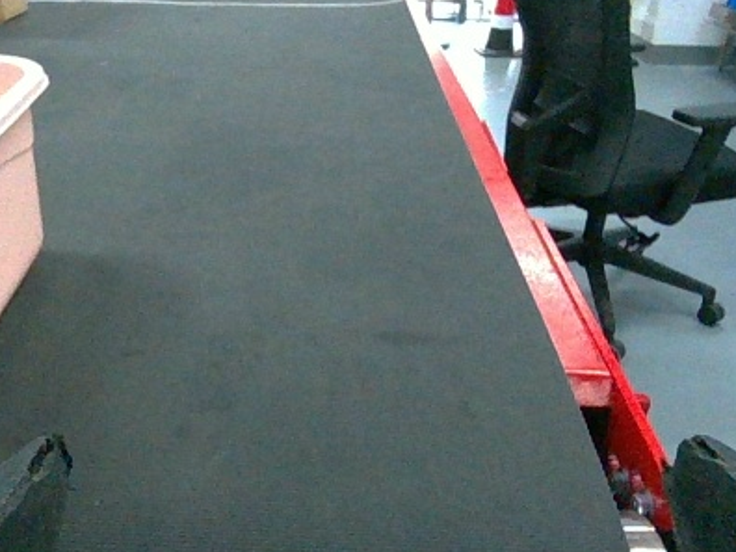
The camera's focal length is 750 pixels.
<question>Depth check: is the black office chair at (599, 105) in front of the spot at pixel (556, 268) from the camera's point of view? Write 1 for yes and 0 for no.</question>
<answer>0</answer>
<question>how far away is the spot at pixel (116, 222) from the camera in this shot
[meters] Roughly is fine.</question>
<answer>It's about 0.64 m away.</answer>
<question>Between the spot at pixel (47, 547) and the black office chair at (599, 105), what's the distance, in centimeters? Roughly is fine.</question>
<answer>171 cm or so.</answer>
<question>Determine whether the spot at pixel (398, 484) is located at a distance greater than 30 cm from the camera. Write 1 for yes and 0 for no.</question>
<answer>1</answer>
